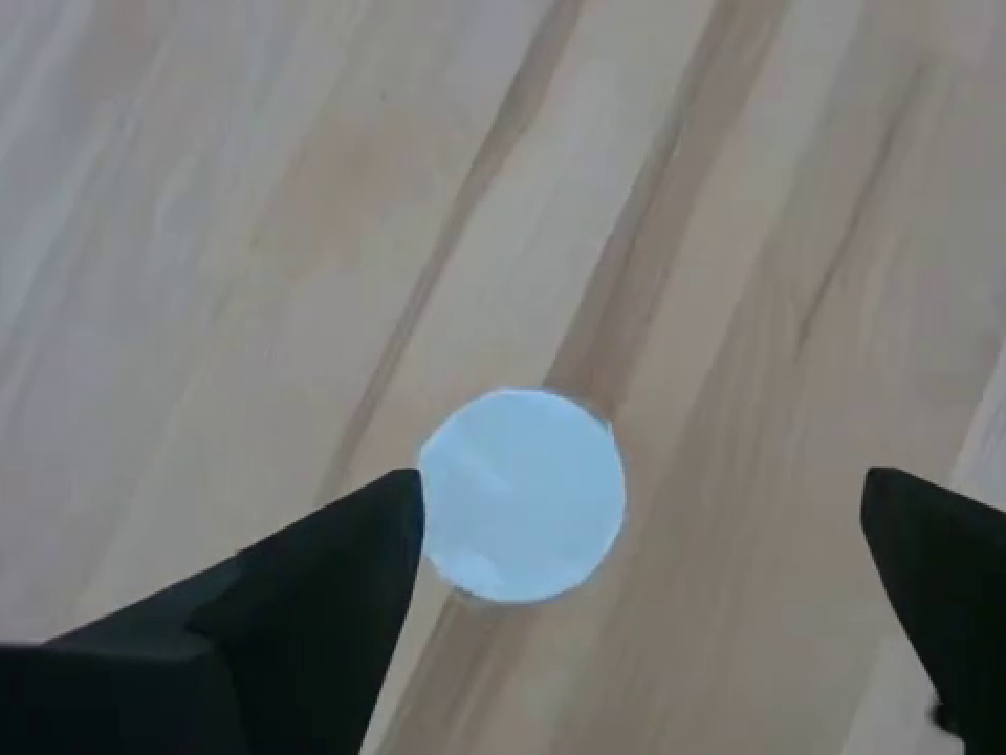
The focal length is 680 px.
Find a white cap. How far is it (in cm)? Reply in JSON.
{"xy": [520, 498], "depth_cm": 14.3}
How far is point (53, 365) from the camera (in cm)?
18.6
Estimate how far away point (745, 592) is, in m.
0.222
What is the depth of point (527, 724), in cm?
20.8
